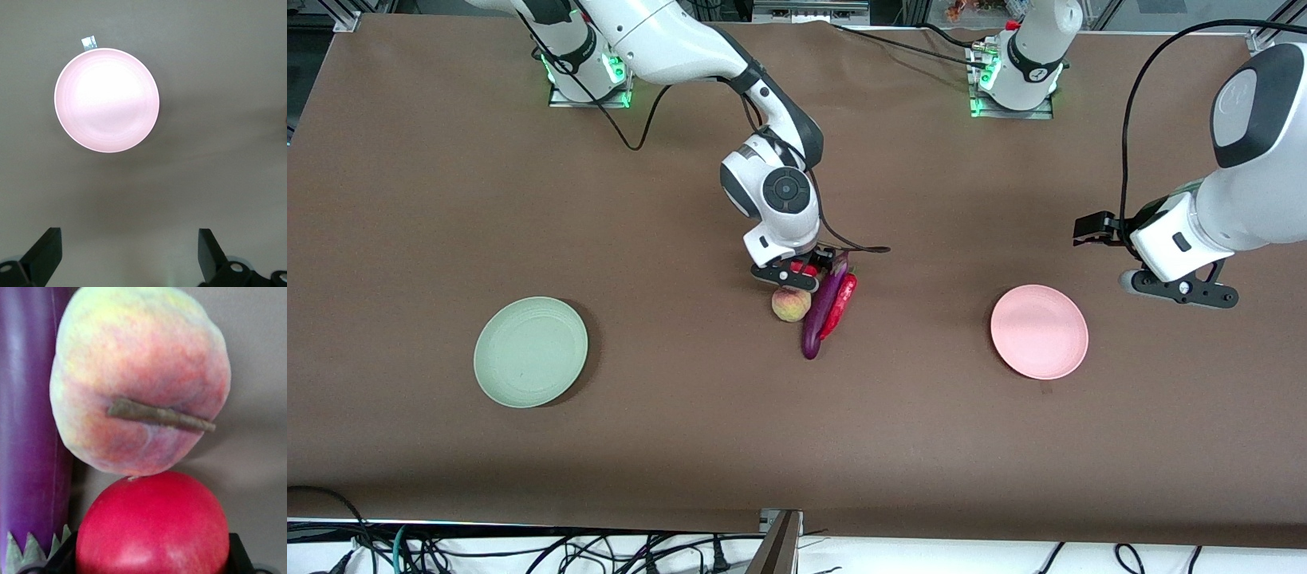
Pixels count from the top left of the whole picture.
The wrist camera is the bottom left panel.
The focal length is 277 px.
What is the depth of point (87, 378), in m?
0.09
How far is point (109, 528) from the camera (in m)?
0.11
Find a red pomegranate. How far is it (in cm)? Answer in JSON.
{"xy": [153, 549], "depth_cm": 10.6}
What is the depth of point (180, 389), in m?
0.10
